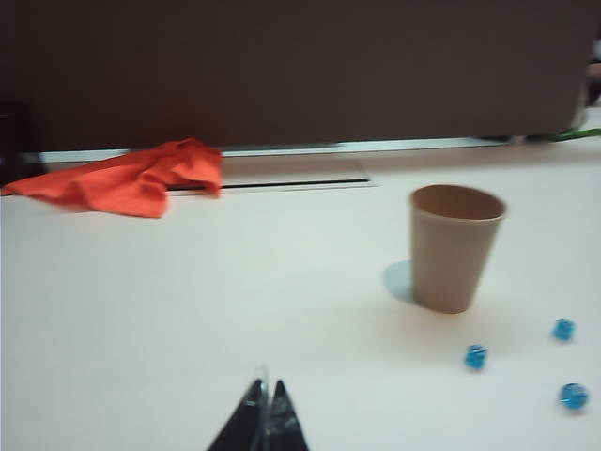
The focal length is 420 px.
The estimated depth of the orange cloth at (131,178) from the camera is 23 inches.
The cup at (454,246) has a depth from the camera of 13 inches.
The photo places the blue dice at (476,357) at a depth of 12 inches.
